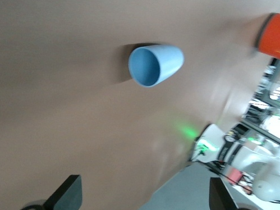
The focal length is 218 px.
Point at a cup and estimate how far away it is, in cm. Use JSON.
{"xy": [154, 66], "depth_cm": 45.0}
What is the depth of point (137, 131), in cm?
57.3
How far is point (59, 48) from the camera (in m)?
0.306
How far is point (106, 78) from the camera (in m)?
0.404
